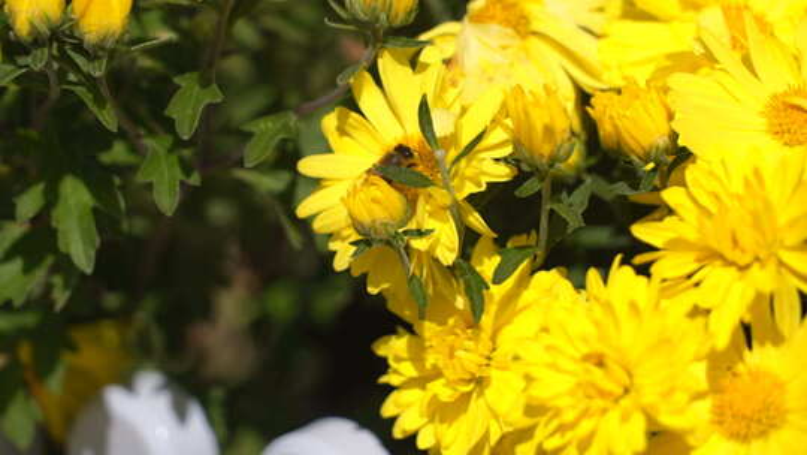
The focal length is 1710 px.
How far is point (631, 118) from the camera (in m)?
0.378
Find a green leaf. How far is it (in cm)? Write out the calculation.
Location: (76, 222)
Opposite edges: (67, 174), (85, 273)
Size in pixels = √((85 - 67)² + (273 - 174)²) = 101 px
Real size ≈ 2.5 cm
Distance from the camera = focal length × real size / size in pixels = 1710 × 2.5 / 101 = 42.3 cm
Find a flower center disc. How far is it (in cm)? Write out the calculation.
Location: (749, 406)
Opposite edges: (718, 427), (783, 383)
Size in pixels = √((783 - 718)² + (427 - 383)²) = 78 px
Real size ≈ 1.7 cm
Distance from the camera = focal length × real size / size in pixels = 1710 × 1.7 / 78 = 37.3 cm
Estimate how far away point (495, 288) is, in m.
0.387
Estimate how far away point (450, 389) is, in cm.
38.4
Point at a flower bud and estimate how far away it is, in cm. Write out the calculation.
Location: (634, 123)
Opposite edges: (597, 93), (671, 151)
Size in pixels = √((671 - 597)² + (151 - 93)²) = 94 px
Real size ≈ 2.1 cm
Distance from the camera = focal length × real size / size in pixels = 1710 × 2.1 / 94 = 38.2 cm
